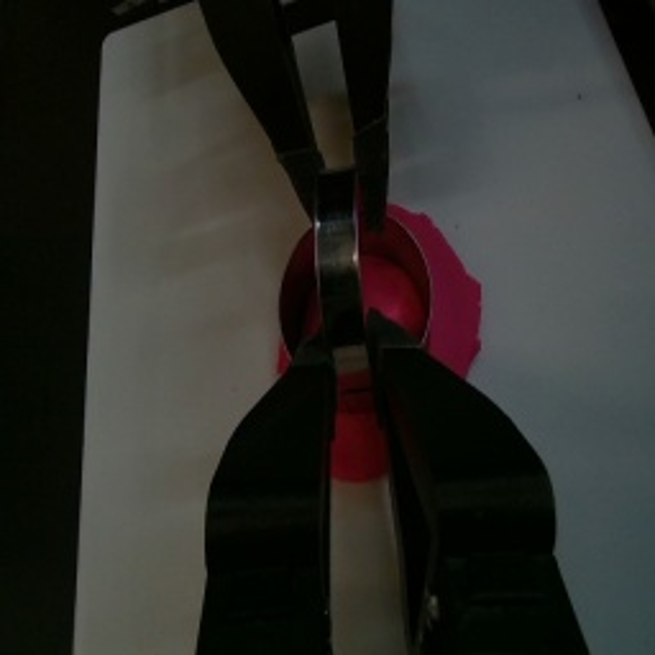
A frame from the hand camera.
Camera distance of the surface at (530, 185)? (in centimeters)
Maybe 19.3 cm.
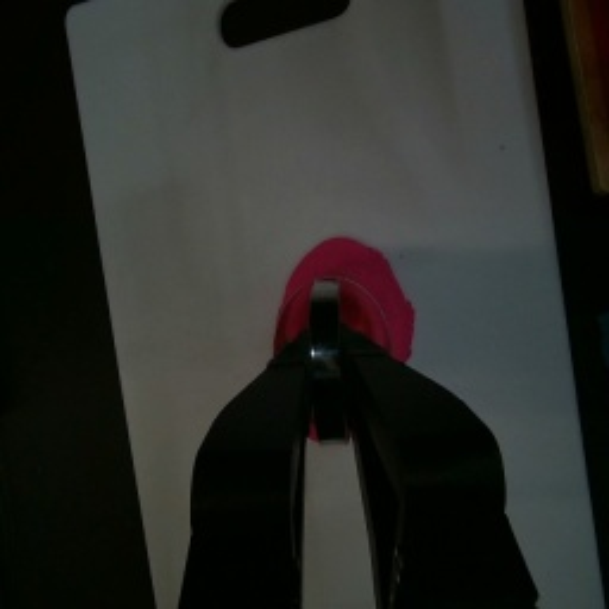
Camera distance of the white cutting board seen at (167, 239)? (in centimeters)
Maybe 23.4 cm.
